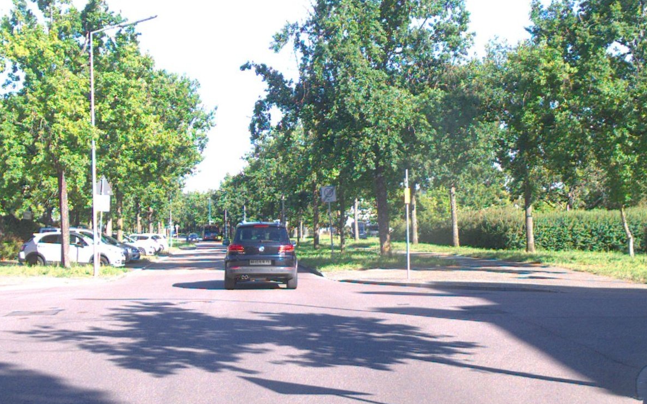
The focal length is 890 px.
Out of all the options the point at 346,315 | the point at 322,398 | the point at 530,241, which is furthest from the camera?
the point at 530,241

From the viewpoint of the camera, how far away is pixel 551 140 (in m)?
27.1

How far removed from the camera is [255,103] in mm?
35266

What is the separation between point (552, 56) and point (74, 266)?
18.8 m

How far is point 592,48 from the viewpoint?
25977 millimetres

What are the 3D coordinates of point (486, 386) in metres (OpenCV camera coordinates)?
(1.51, 1.63, 8.24)

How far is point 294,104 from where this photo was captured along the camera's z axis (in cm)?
3614

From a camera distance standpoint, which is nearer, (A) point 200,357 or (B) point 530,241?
(A) point 200,357

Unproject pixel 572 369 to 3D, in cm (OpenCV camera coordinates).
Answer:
(258, 166, 925)

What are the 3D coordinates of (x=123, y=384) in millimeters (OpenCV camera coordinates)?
(-1937, 1688, 8562)

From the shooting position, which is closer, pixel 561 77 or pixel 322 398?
pixel 322 398

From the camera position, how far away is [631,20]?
2921 cm

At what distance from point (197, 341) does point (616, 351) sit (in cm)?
519

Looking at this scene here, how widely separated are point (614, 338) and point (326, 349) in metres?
3.90

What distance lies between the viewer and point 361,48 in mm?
33493

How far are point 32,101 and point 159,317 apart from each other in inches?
696

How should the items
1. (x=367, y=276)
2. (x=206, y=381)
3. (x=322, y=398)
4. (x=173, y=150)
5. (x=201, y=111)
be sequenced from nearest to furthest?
(x=322, y=398)
(x=206, y=381)
(x=367, y=276)
(x=173, y=150)
(x=201, y=111)

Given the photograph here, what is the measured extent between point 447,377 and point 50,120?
2581cm

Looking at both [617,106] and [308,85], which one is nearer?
[617,106]

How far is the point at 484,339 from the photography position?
11.5m

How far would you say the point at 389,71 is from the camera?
33.1 m

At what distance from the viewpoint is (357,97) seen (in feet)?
102

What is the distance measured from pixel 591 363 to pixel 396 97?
2177cm
